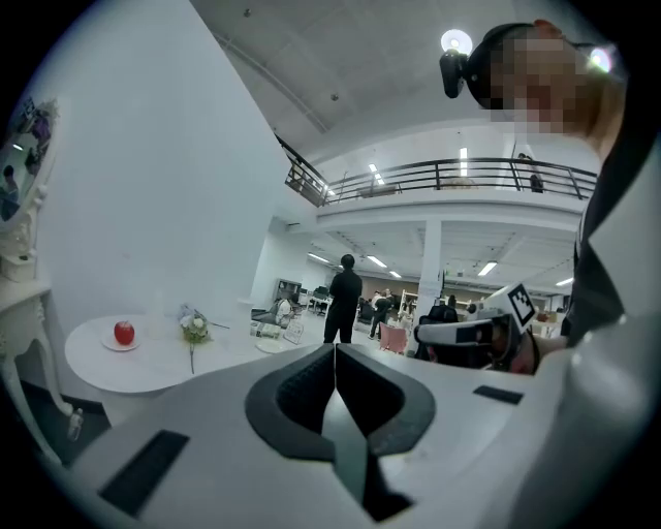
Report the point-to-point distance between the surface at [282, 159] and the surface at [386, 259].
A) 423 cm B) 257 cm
A) 423 cm
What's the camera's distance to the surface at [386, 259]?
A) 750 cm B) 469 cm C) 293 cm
B) 469 cm
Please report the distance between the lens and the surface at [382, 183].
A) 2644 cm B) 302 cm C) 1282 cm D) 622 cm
B) 302 cm
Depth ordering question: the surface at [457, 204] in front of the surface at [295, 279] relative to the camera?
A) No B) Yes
B) Yes
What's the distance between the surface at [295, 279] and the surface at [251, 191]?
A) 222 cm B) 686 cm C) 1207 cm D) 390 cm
D) 390 cm
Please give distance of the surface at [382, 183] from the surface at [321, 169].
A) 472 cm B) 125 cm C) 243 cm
C) 243 cm
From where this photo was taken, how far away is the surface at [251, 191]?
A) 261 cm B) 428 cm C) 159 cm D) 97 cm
D) 97 cm
